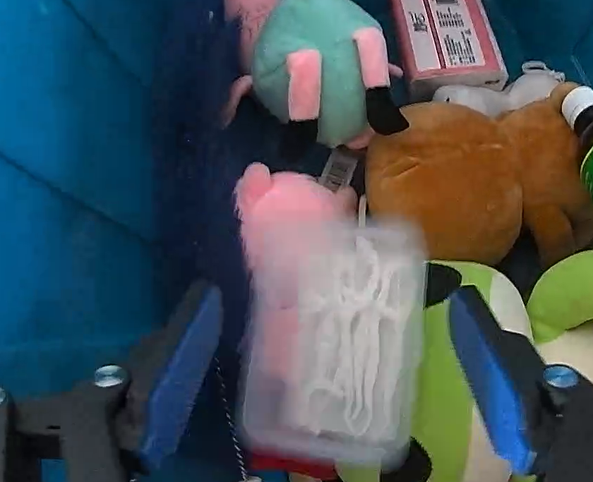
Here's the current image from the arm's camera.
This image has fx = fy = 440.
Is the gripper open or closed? The gripper is open, with its two blue-padded fingers spread apart.
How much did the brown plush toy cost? Can't tell from the photo.
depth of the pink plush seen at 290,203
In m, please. Around 0.246 m
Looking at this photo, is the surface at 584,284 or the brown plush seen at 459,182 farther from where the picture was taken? The brown plush seen at 459,182
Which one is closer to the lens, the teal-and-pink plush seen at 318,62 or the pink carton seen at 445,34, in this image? The teal-and-pink plush
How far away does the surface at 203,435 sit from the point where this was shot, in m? Around 0.209 m
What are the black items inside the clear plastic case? The items visible in the clear case are white, not black, and look like thin looped strands or picks.
